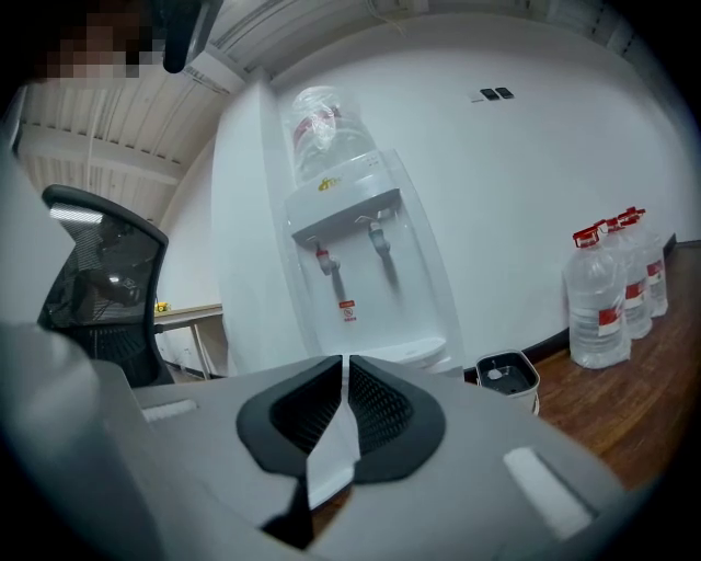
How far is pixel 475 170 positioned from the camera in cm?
53.9

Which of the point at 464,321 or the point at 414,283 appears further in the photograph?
the point at 464,321

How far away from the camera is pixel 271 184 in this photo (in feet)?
2.171

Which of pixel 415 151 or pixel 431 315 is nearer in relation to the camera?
pixel 431 315

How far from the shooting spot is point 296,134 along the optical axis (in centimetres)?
41.1

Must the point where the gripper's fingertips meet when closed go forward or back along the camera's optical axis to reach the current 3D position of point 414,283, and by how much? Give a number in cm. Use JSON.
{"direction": "forward", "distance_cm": 18.3}

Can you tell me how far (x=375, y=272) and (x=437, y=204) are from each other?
20.20 inches

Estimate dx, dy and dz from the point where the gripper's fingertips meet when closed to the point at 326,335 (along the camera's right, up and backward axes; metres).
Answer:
(-0.041, -0.073, -0.230)

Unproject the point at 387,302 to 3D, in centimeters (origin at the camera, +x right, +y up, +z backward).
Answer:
(7.2, -5.1, -31.0)

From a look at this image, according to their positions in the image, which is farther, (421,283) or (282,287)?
(282,287)

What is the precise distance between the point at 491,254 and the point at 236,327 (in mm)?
1207

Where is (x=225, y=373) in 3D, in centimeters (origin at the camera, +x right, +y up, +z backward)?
(-121.5, -94.8, -125.4)

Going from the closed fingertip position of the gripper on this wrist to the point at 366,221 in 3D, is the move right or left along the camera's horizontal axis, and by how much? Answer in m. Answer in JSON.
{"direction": "right", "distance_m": 0.035}

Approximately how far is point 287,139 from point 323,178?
92.7 centimetres

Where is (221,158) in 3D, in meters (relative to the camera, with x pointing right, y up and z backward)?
(-0.891, 0.823, -0.834)

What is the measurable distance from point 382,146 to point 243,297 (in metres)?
0.980

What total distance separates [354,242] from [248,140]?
103.0 centimetres

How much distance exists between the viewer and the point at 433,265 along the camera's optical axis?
0.259 metres

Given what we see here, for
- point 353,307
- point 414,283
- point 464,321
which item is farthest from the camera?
point 464,321

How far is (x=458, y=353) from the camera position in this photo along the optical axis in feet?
0.796

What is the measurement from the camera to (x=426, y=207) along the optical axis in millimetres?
620

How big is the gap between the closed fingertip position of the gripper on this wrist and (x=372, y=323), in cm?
22.4

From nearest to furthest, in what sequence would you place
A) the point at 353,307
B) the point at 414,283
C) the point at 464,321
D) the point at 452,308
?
the point at 452,308
the point at 414,283
the point at 353,307
the point at 464,321

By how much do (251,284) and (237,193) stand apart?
0.505m

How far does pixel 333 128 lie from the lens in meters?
0.351

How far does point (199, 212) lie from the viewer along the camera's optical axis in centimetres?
127.0

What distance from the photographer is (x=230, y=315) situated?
744 mm
